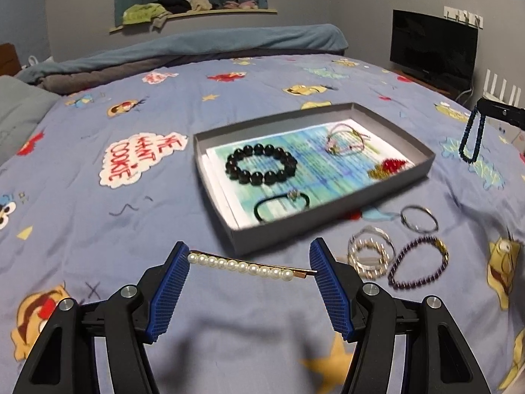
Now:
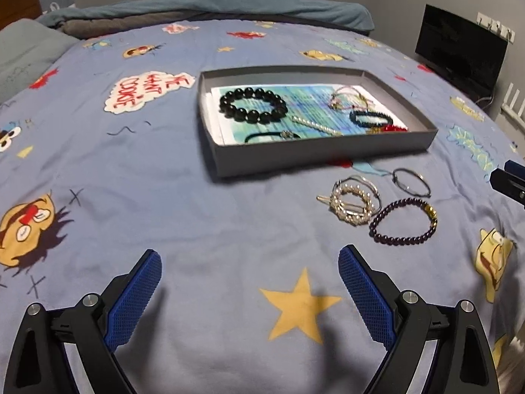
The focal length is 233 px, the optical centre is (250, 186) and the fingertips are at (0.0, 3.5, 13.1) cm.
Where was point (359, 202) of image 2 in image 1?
[374, 255]
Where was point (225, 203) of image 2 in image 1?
[248, 282]
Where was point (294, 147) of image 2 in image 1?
[308, 215]
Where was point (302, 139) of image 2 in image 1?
[314, 203]
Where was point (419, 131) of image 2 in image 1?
[419, 163]
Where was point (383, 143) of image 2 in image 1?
[389, 186]
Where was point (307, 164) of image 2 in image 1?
[320, 225]
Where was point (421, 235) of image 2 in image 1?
[436, 271]
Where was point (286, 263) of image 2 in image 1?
[318, 332]
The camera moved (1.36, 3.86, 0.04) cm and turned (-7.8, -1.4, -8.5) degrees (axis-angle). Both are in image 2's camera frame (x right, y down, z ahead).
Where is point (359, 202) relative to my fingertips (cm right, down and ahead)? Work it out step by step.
Match in image 1: (374, 255)
Lens distortion: too large to triangulate
Depth ≈ 18.6 cm
Right of the camera ≈ 9.5 cm
Down from the camera ≈ 1.4 cm
From the fingertips = (right, down, depth) - fingertips = (9.5, 1.4, 18.6) - (0.0, 3.5, 13.1) = (9.5, -2.1, 5.5) cm
Is that point where the fingertips would close? no
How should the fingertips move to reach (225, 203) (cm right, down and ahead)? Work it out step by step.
Match in image 1: (248, 282)
Lens distortion: too large to triangulate
Depth ≈ 18.6 cm
Right of the camera = (x - centre x) × depth / focal length = (225 - 250) × 18.6 / 233 = -2.0 cm
Down from the camera = (y - centre y) × depth / focal length = (203 - 186) × 18.6 / 233 = 1.4 cm
From the fingertips = (right, down, depth) - fingertips = (-2.0, 1.4, 18.6) - (0.0, 3.5, 13.1) = (-2.0, -2.1, 5.5) cm
Is that point where the fingertips would close? no
